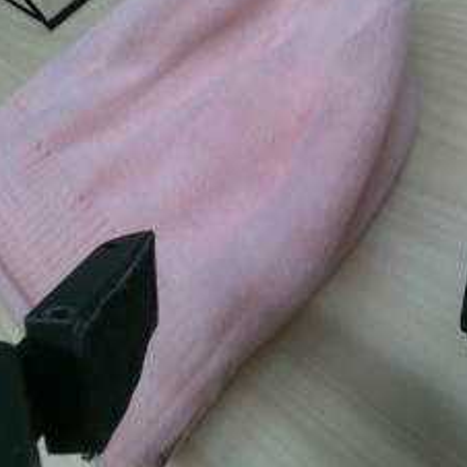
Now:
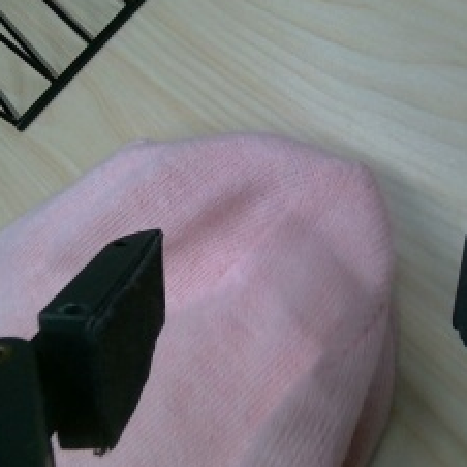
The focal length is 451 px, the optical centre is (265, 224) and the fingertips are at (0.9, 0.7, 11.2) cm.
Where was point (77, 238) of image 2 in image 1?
[137, 26]
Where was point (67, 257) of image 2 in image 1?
[127, 45]
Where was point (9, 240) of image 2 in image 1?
[61, 60]
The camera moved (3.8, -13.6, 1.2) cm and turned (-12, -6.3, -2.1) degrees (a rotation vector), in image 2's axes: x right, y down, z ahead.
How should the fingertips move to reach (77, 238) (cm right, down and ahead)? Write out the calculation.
In image 1: (137, 26)
Lens distortion: small
With the camera's turn undone = (137, 26) rotated by (12, 6.3, 2.1) degrees = (187, -97)
Parallax in y = -97 - 238 = -335 px
Pixels from centre = -97 - 224 = -321 px
Depth = (focal length * move down - pixels from centre * move ahead) / parallax = (451 * (-13.6) - (-321) * 1.2) / (-335) = (-6133.6 - (-385.2)) / (-335) = -5748.4 / (-335) = 17.2 cm
Right of the camera = (x - centre x) * depth / focal length = (77 - 265) * 17.2 / 451 = -7.2 cm
Down from the camera = (y - centre y) * depth / focal length = (238 - 224) * 17.2 / 451 = 0.5 cm
From the fingertips = (right, down, depth) - fingertips = (-7.2, 0.5, 17.2) - (0.9, 0.7, 11.2) = (-8.1, -0.2, 6.0) cm
Between the fingers? no
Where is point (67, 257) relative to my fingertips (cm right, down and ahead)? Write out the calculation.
In image 1: (127, 45)
Lens distortion: small
With the camera's turn undone = (127, 45) rotated by (12, 6.3, 2.1) degrees = (176, -74)
Parallax in y = -74 - 257 = -331 px
Pixels from centre = -74 - 224 = -298 px
Depth = (focal length * move down - pixels from centre * move ahead) / parallax = (451 * (-13.6) - (-298) * 1.2) / (-331) = (-6133.6 - (-357.6)) / (-331) = -5776 / (-331) = 17.5 cm
Right of the camera = (x - centre x) * depth / focal length = (67 - 265) * 17.5 / 451 = -7.7 cm
Down from the camera = (y - centre y) * depth / focal length = (257 - 224) * 17.5 / 451 = 1.3 cm
From the fingertips = (right, down, depth) - fingertips = (-7.7, 1.3, 17.5) - (0.9, 0.7, 11.2) = (-8.6, 0.6, 6.3) cm
Between the fingers? no
